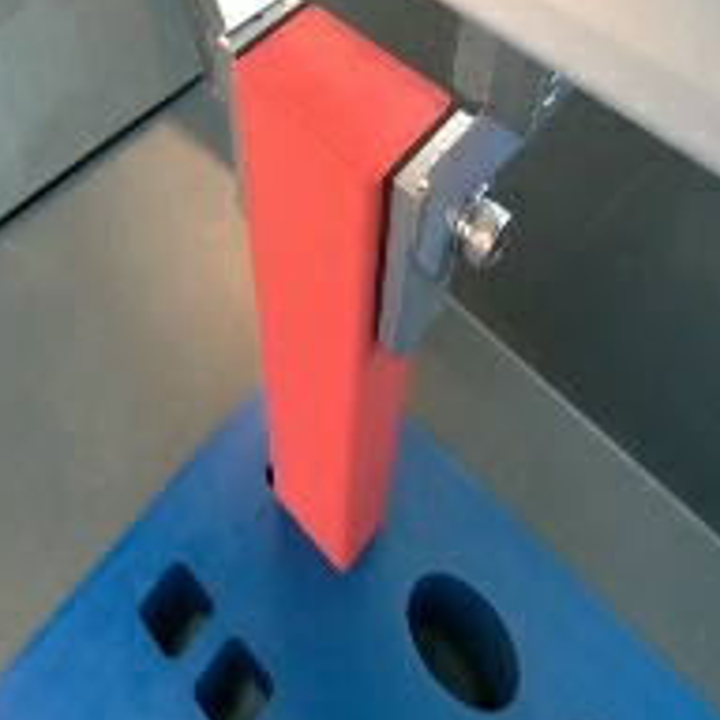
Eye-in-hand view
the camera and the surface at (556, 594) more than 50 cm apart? no
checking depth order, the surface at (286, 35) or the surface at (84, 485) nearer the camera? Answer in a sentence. Comparing the surface at (286, 35) with the surface at (84, 485), the nearer to the camera is the surface at (286, 35).
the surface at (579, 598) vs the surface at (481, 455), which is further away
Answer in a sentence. In terms of distance to the camera, between the surface at (579, 598) and the surface at (481, 455) the larger belongs to the surface at (481, 455).
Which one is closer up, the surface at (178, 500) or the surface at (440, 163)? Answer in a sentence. Of the surface at (440, 163) and the surface at (178, 500), the one nearer the lens is the surface at (440, 163).
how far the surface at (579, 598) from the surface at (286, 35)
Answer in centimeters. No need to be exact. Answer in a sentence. The vector from the surface at (579, 598) to the surface at (286, 35) has a length of 19 cm.
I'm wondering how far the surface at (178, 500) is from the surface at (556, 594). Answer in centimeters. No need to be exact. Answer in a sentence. Measured point to point, the surface at (556, 594) and the surface at (178, 500) are 15 cm apart.
